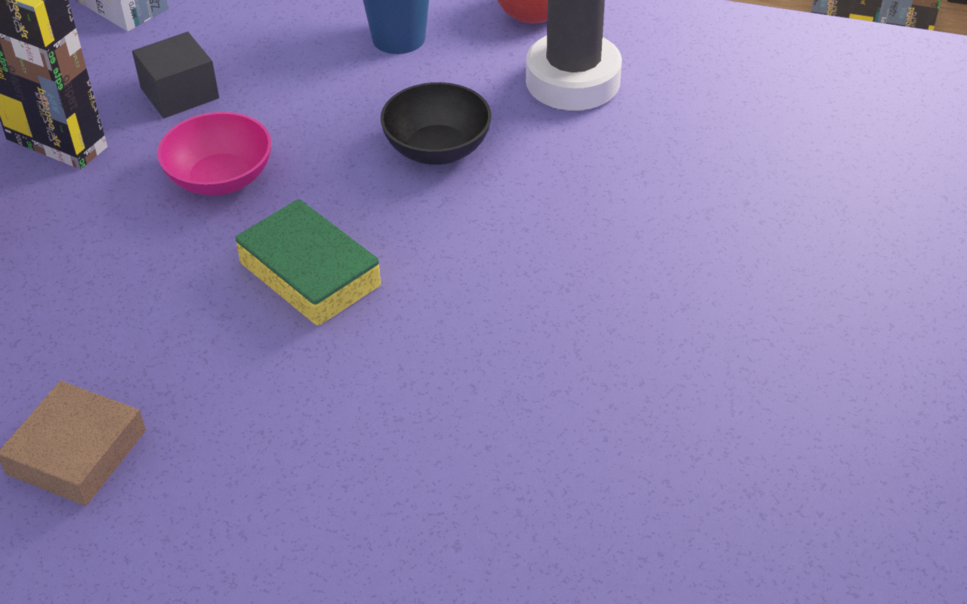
The image puts point 161,160 at a depth of 127 centimetres.
The box seen at 72,442 and the bowl seen at 215,152 are 37 centimetres apart.
In this photo, of point 884,473 and the bowl seen at 215,152, the more distant one is the bowl seen at 215,152.
Out of point 109,23 and the box seen at 72,442, the one further from the camera is point 109,23.
The camera's distance to point 270,423 comes out to 110 centimetres.
Straight-line distance, point 785,174 to point 884,473: 35 centimetres.
The scene depth at point 905,220 is 126 centimetres.
The z-distance from the camera to point 785,174 is 130 centimetres.
